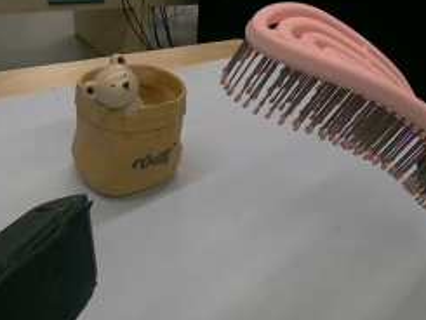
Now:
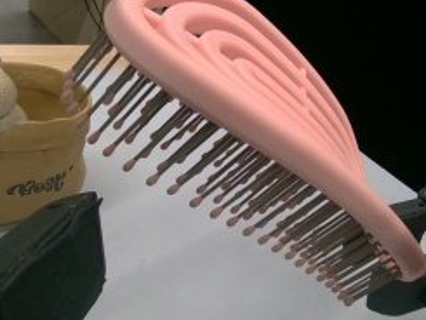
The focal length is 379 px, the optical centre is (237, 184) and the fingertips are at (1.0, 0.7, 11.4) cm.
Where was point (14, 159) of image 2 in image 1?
[137, 138]
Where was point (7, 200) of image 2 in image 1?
[132, 173]
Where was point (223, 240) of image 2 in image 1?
[311, 188]
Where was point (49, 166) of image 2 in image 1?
[160, 142]
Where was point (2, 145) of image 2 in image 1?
[129, 126]
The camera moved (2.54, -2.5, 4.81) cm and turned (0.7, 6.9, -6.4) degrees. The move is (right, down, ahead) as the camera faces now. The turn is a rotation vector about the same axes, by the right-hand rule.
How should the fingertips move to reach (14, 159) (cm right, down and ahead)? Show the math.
In image 1: (137, 138)
Lens distortion: small
Without the rotation = (137, 138) rotated by (-0.7, -6.9, 6.4) degrees = (92, 127)
Shift in x = 92 - 14 = 78 px
Pixels from centre = 92 - 237 = -145 px
Depth = (focal length × move right - pixels from centre × move ahead) / shift = (379 × 2.54 - (-145) × 4.81) / 78 = (962.66 - (-697.45)) / 78 = 1660.11 / 78 = 21.3 cm
Right of the camera = (x - centre x) × depth / focal length = (14 - 237) × 21.3 / 379 = -12.5 cm
Down from the camera = (y - centre y) × depth / focal length = (159 - 184) × 21.3 / 379 = -1.4 cm
Offset = (right, down, depth) - fingertips = (-12.5, -1.4, 21.3) - (1.0, 0.7, 11.4) = (-13.5, -2.1, 9.9) cm
Would the fingertips close on that exact spot? no
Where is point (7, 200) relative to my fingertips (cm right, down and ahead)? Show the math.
In image 1: (132, 173)
Lens distortion: small
Without the rotation = (132, 173) rotated by (-0.7, -6.9, 6.4) degrees = (83, 163)
Shift in x = 83 - 7 = 76 px
Pixels from centre = 83 - 237 = -154 px
Depth = (focal length × move right - pixels from centre × move ahead) / shift = (379 × 2.54 - (-154) × 4.81) / 76 = (962.66 - (-740.74)) / 76 = 1703.4 / 76 = 22.4 cm
Right of the camera = (x - centre x) × depth / focal length = (7 - 237) × 22.4 / 379 = -13.6 cm
Down from the camera = (y - centre y) × depth / focal length = (200 - 184) × 22.4 / 379 = 0.9 cm
Offset = (right, down, depth) - fingertips = (-13.6, 0.9, 22.4) - (1.0, 0.7, 11.4) = (-14.6, 0.2, 11.0) cm
Would the fingertips close on that exact spot? no
